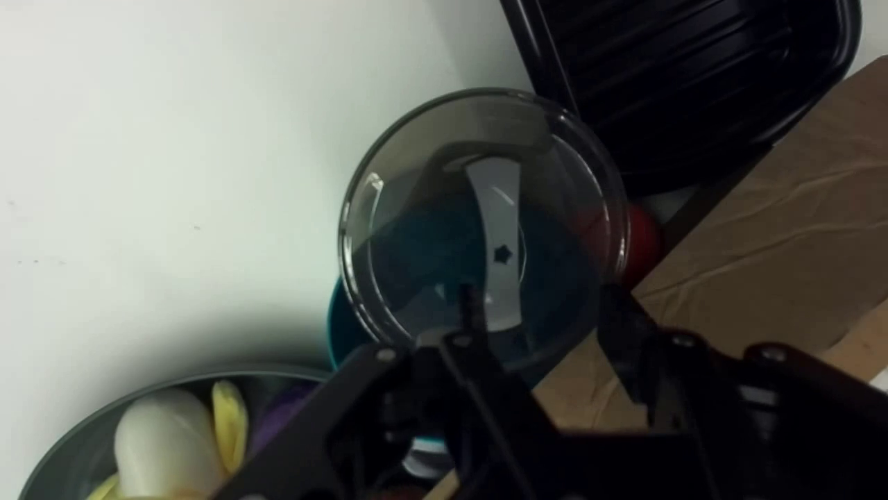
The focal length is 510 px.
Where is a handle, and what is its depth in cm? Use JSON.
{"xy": [500, 243], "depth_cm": 17.9}
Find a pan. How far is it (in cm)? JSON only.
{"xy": [83, 444], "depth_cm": 25.7}
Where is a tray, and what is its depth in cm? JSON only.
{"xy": [683, 83], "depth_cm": 26.3}
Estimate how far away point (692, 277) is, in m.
0.201
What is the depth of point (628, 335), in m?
0.142
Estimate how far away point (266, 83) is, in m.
0.239
